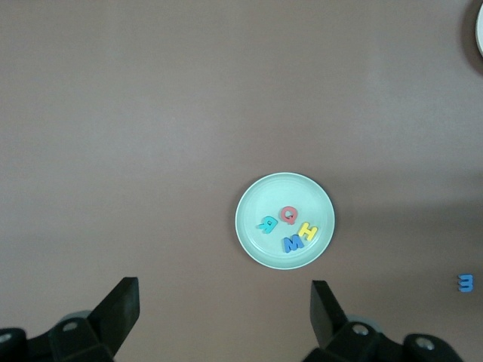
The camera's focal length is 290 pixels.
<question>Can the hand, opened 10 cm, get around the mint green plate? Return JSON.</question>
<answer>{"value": false}</answer>
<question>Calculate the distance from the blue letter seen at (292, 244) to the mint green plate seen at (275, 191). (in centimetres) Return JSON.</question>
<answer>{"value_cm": 11.5}</answer>
